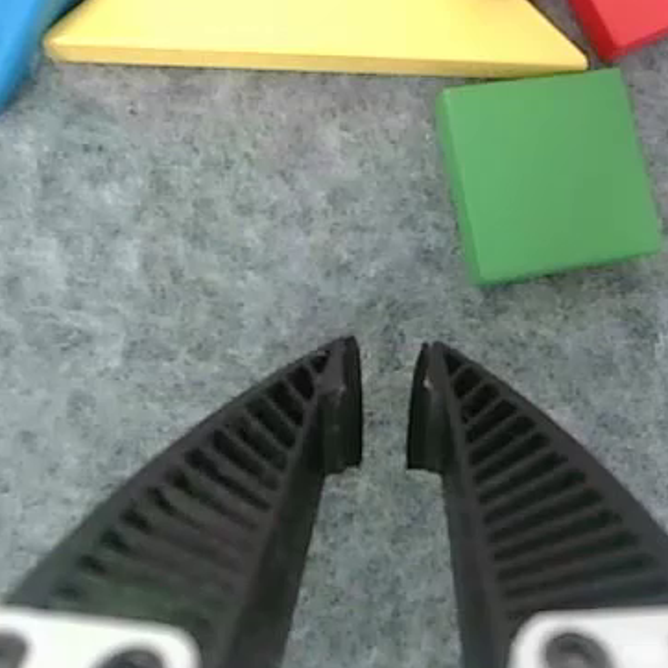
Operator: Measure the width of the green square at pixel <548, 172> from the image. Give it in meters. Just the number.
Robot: 0.037
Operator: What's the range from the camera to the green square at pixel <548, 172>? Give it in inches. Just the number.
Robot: 6.2
